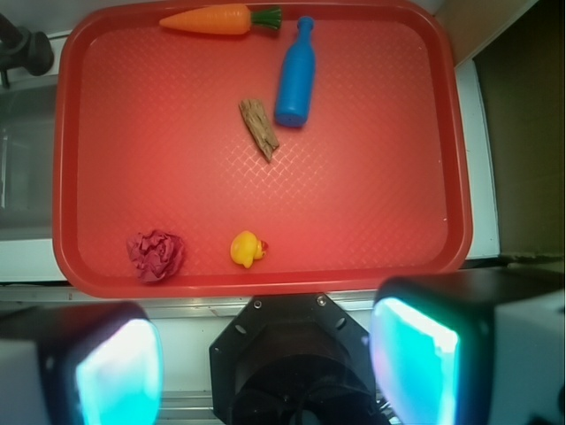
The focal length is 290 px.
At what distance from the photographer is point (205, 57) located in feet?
0.914

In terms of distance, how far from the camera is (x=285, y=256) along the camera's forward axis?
26.7 centimetres

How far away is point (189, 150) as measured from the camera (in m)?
0.273

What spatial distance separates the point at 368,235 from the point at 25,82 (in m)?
0.384

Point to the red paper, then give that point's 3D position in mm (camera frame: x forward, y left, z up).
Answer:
[156,256], at (236, 92, -32)

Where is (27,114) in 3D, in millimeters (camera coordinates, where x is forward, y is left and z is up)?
(278, 248, 105)

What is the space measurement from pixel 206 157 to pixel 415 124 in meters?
0.203

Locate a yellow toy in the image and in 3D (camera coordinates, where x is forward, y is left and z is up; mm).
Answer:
(247, 249), at (251, 19, -28)

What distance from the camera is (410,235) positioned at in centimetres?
26.9

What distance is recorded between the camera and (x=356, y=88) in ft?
0.913

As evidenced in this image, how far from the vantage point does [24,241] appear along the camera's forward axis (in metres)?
0.271

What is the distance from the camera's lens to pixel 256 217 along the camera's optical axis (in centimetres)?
27.0

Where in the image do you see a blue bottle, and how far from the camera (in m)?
(297, 75), 0.255 m

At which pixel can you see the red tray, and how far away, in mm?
(371, 177), 273 mm

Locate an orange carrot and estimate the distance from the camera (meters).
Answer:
(213, 19), 0.263 meters

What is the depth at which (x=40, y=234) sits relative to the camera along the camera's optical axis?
10.67 inches

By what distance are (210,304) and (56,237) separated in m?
0.152

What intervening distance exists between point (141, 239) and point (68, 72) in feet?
0.593

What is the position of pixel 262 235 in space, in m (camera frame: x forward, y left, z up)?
(0.268, 0.006, -0.018)
